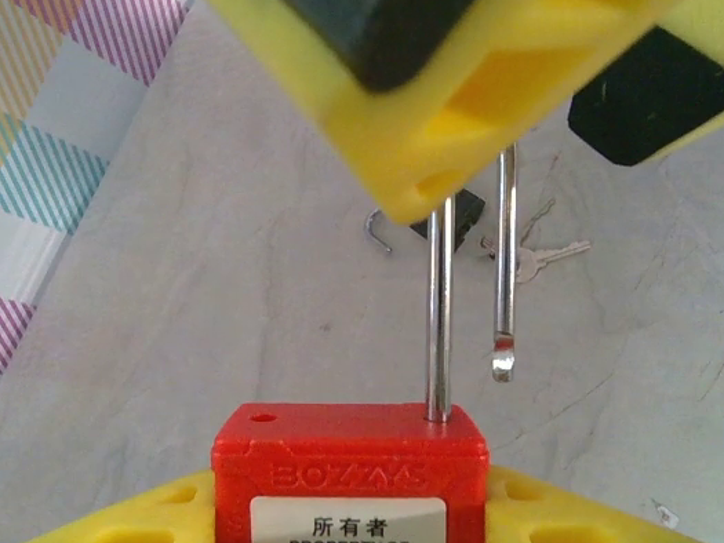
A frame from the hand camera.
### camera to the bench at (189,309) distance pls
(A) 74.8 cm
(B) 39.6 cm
(B)

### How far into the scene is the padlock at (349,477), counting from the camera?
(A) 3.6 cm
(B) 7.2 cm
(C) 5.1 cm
(B)

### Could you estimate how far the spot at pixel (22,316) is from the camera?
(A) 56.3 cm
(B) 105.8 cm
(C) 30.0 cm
(A)

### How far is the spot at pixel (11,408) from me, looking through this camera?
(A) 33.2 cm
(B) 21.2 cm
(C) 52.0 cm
(C)

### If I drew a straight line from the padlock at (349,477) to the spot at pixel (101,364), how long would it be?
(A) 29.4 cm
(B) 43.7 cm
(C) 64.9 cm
(B)

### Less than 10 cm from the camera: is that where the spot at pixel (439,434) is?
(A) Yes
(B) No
(A)

